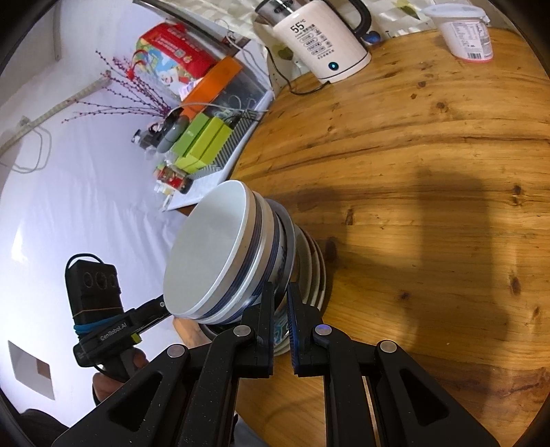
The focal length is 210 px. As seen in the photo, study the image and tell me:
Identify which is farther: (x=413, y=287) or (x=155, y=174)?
(x=155, y=174)

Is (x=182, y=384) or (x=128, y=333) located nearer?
(x=182, y=384)

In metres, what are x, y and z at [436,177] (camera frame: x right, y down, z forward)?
(0.147, -0.051, 0.145)

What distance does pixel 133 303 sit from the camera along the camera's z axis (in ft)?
3.355

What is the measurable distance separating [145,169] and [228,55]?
76.1 centimetres

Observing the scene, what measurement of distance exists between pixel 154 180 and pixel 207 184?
2.156 ft

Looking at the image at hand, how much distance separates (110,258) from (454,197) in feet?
4.387

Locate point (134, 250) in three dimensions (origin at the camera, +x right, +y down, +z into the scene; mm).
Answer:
(-797, 97, 1007)

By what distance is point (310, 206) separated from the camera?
25.0cm

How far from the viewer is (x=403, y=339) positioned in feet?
0.389

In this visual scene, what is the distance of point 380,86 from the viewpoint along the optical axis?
0.246 m

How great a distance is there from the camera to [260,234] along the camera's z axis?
4.89 inches

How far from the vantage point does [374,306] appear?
5.81 inches

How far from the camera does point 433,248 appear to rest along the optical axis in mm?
129

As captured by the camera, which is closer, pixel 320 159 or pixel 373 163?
pixel 373 163

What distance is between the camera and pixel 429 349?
0.100 metres

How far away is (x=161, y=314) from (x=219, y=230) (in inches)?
3.93
